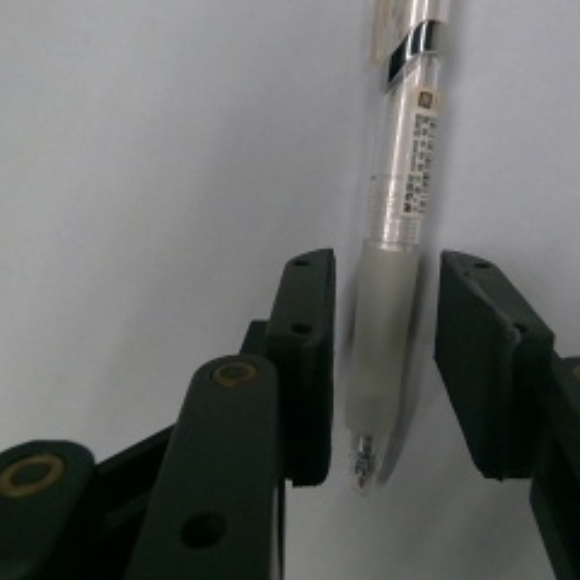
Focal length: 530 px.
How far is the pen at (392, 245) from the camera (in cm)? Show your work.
Real size: about 1.2 cm
Endpoints: (362, 243), (420, 247)
Size in the image = sqrt((420 - 362)^2 + (247 - 243)^2) = 58 px
Depth = focal length * real size / size in the image = 530 * 1.2 / 58 = 11.0 cm
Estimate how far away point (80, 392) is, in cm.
13.5
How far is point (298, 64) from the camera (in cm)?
11.3
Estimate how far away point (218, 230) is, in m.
0.12
